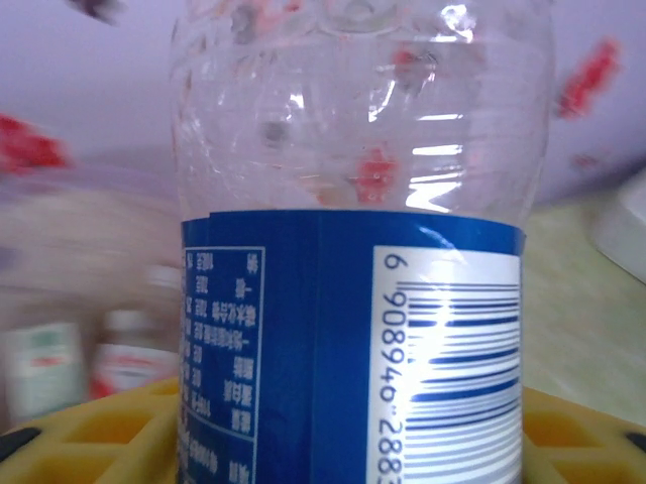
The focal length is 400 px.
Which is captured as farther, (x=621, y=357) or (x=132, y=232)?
(x=621, y=357)

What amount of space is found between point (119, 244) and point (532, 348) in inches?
20.65

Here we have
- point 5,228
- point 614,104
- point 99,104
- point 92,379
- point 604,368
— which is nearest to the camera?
point 5,228

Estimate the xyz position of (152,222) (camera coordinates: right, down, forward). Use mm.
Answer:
(-136, -16, 316)

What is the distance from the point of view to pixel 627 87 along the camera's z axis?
59.3 centimetres

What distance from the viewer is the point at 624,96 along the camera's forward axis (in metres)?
0.605

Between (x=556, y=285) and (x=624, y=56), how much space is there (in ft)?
1.102

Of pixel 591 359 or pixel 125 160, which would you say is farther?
pixel 591 359

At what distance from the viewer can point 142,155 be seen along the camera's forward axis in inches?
17.76

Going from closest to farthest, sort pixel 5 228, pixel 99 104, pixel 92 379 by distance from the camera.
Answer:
pixel 5 228 < pixel 92 379 < pixel 99 104

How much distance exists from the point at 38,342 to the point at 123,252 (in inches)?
3.68

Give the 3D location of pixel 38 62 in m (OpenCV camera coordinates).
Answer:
(-0.255, -0.162, 0.353)

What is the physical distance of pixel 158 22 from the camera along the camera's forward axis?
14.07 inches

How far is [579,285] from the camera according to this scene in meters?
0.603

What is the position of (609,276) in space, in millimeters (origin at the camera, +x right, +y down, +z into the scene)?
(448, 55, 614)

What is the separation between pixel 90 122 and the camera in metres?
0.406

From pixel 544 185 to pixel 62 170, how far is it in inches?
29.44

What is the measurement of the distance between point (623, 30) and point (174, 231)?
24.08 inches

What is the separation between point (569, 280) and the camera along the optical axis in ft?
2.001

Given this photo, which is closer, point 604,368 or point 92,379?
point 92,379

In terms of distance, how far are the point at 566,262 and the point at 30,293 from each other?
0.707 meters

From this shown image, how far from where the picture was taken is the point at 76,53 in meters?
0.357

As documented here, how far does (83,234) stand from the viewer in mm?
327
